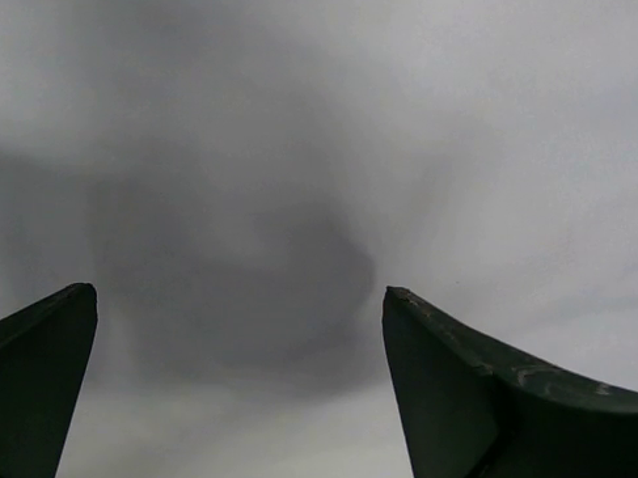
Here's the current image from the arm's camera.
From the lens, the white cloth @ (240, 123) is about one hundred thirty-four millimetres away.
